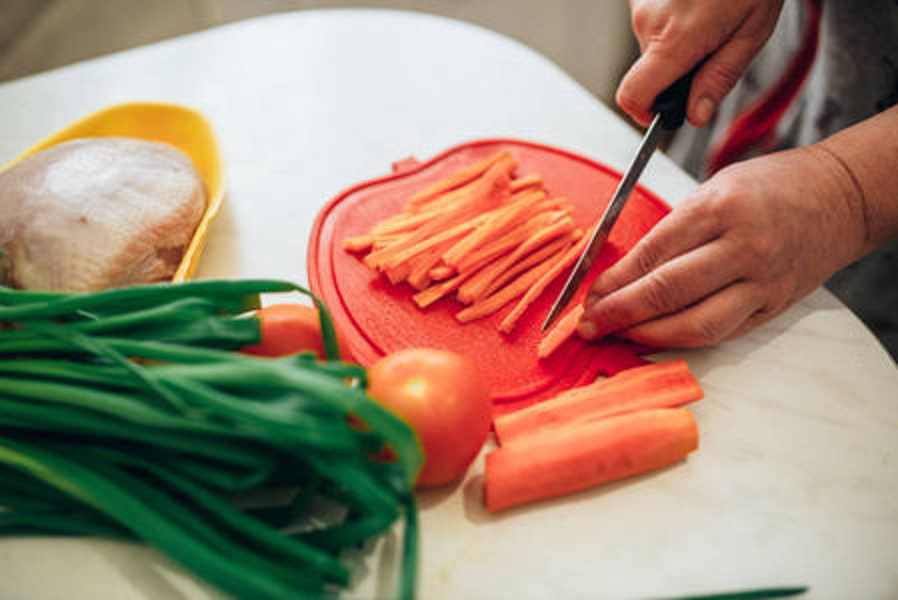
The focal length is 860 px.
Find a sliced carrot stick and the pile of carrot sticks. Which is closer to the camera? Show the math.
Sliced carrot stick: at (587, 455), depth ≈ 42.3 cm
Pile of carrot sticks: at (477, 241), depth ≈ 53.3 cm
Comparison: 42.3 < 53.3
Answer: sliced carrot stick
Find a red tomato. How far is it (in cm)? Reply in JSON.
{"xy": [437, 407], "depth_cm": 39.5}
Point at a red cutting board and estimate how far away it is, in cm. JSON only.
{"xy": [437, 325], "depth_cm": 51.1}
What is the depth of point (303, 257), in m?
0.548
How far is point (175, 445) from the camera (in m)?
0.382
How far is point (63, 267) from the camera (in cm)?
44.8
